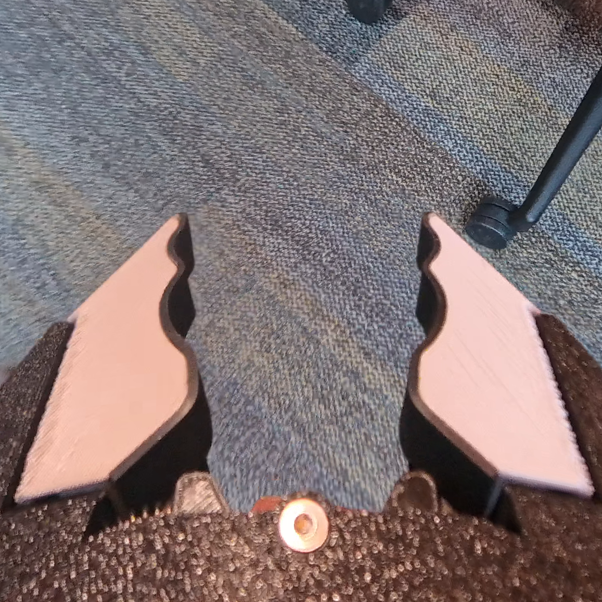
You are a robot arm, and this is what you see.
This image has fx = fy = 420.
Input: Compute the depth of the point at (40, 84) in camera coordinates. (in inches)
Output: About 23.3 inches
Input: What is the depth value of the point at (335, 246)? (in inches)
Output: About 22.4 inches
Input: Estimate the camera's range to the point at (579, 236). (in inches)
Output: About 22.6 inches
Input: How far is the point at (278, 477) from where the picture was taken? (in inches)
Output: About 21.1 inches
